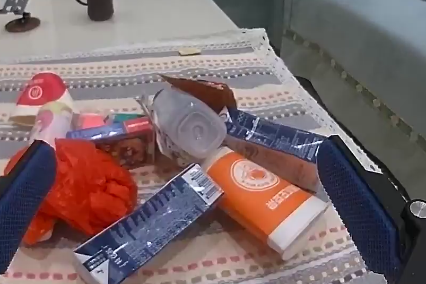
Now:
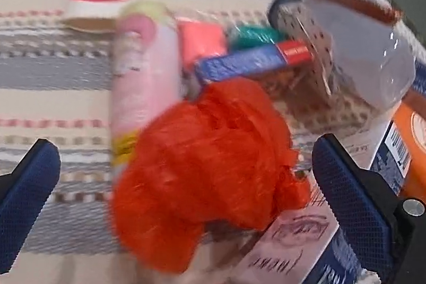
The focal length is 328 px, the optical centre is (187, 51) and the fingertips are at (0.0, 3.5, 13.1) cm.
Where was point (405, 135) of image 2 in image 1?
[219, 175]
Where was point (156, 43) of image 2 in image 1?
[50, 125]
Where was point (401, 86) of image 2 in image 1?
[211, 139]
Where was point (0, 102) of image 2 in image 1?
out of view
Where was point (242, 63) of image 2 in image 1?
[93, 134]
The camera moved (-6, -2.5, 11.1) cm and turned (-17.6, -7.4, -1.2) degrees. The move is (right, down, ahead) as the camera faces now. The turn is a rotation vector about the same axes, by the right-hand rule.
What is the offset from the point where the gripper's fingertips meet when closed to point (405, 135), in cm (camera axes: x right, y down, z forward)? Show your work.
Match in image 1: (219, 175)
Lens distortion: too large to triangulate
Depth by eye ≈ 18.9 cm
Right of the camera ≈ 15.4 cm
Down from the camera ≈ 5.9 cm
From the fingertips = (right, down, depth) - fingertips = (15.4, 5.9, 18.9) - (0.0, 3.5, 13.1) = (15.4, 2.4, 5.8) cm
Would closing now pinch that exact spot? no
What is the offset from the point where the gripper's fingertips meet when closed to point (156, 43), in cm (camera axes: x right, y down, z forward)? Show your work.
Match in image 1: (50, 125)
Lens distortion: too large to triangulate
Depth by eye ≈ 22.1 cm
Right of the camera = (x - centre x) × depth / focal length = (156 - 187) × 22.1 / 328 = -2.1 cm
Down from the camera = (y - centre y) × depth / focal length = (43 - 51) × 22.1 / 328 = -0.5 cm
From the fingertips = (right, down, depth) - fingertips = (-2.1, -0.5, 22.1) - (0.0, 3.5, 13.1) = (-2.1, -4.0, 9.0) cm
Would closing now pinch that exact spot? no
